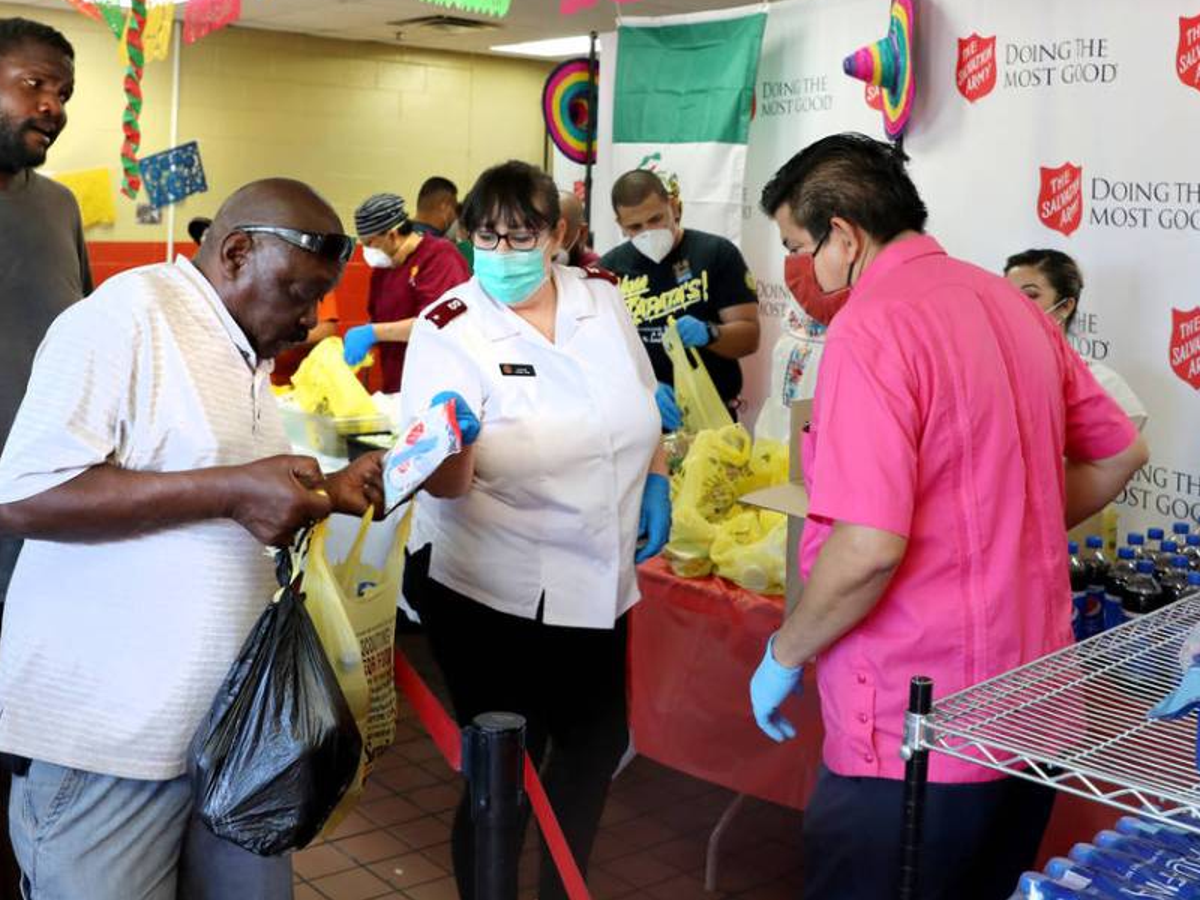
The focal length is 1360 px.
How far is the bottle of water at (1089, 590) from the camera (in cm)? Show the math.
Edges: (1079, 542), (1082, 640)
Real size ≈ 18.0 cm
Size in the image = √((1082 − 1079)² + (640 − 542)²) = 98 px
Distance = focal length × real size / size in the image = 1360 × 18.0 / 98 = 249.8 cm
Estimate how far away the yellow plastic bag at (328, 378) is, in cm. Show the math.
Edges: (289, 394), (371, 394)
Real size ≈ 27.1 cm
Size in the image = 371 − 289 = 82 px
Distance = focal length × real size / size in the image = 1360 × 27.1 / 82 = 449.5 cm
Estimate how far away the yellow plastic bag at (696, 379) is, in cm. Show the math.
Edges: (670, 325), (723, 427)
Real size ≈ 33.0 cm
Size in the image = √((723 − 670)² + (427 − 325)²) = 115 px
Distance = focal length × real size / size in the image = 1360 × 33.0 / 115 = 390.3 cm
